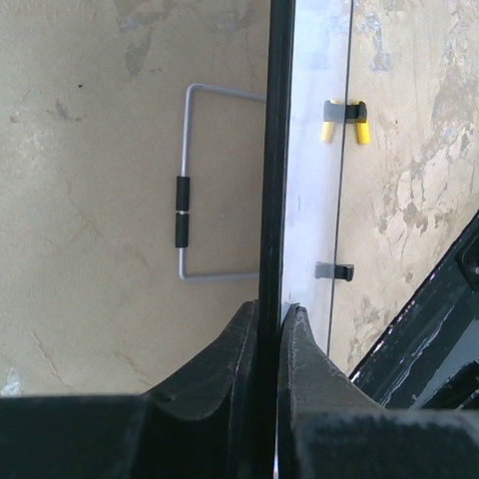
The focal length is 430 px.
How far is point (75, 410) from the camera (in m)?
0.03
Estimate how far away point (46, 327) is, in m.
0.29
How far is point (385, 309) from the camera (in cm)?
49.2
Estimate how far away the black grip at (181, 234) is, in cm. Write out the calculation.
Physical span ≈ 2.7 cm
Edges: (181, 214), (181, 247)
Span in pixels = 247 - 214 = 33 px
Distance from the camera = focal length * physical span / span in pixels = 430 * 2.7 / 33 = 35.2 cm
